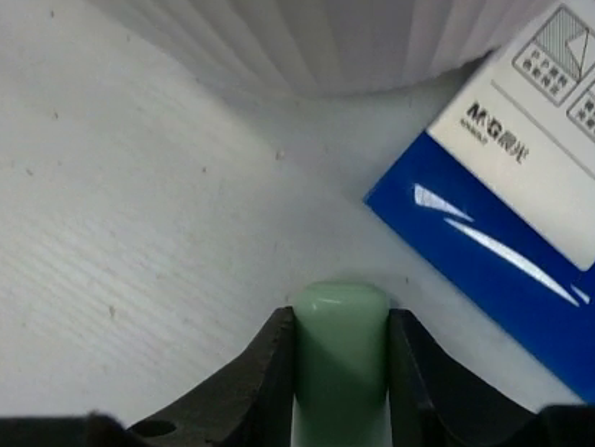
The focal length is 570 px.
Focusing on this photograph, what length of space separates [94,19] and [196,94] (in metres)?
0.036

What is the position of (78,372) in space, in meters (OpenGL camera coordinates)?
(-0.061, -0.042, -0.162)

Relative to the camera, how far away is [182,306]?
0.518ft

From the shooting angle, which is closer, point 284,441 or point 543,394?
point 284,441

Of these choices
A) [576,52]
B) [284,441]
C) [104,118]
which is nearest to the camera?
[284,441]

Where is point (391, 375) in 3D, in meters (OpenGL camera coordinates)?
(0.022, -0.035, -0.128)

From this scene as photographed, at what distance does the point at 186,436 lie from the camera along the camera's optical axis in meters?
0.071

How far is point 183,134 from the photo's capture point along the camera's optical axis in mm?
158

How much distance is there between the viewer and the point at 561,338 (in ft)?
0.449

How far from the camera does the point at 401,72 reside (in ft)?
0.377

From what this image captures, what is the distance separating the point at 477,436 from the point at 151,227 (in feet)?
0.373

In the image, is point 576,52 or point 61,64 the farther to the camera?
point 61,64

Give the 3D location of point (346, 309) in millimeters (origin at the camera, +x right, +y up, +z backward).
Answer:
(12, -20, -134)

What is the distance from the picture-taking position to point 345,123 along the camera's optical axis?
0.152 metres

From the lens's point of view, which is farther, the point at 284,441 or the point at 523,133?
the point at 523,133

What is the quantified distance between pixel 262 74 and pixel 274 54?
23 millimetres

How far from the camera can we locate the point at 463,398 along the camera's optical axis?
8.4 centimetres

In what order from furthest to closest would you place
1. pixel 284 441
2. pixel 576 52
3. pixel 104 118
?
pixel 104 118
pixel 576 52
pixel 284 441

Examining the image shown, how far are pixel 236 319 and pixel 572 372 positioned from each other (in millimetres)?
89

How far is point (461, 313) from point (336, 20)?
0.094 metres

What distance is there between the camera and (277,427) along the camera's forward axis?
9.7 cm

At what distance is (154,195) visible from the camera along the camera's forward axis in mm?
159
